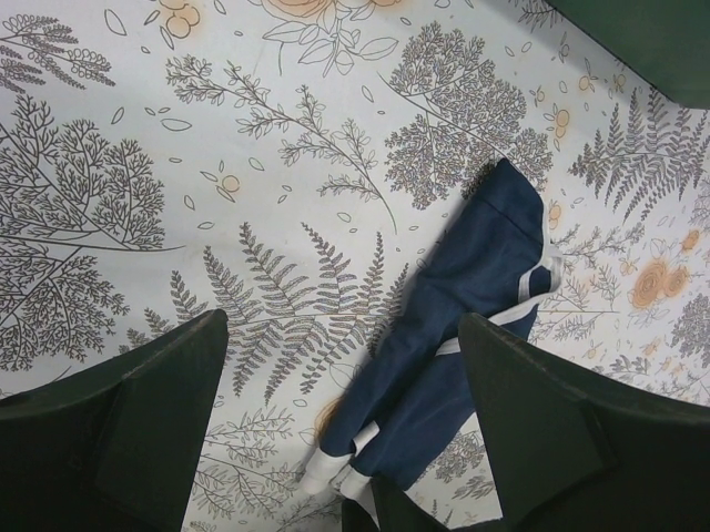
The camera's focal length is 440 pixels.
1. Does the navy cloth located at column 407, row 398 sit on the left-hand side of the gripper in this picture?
no
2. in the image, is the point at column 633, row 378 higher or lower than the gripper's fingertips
lower
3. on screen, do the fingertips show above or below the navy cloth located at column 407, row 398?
above
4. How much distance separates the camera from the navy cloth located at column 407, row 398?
260 mm
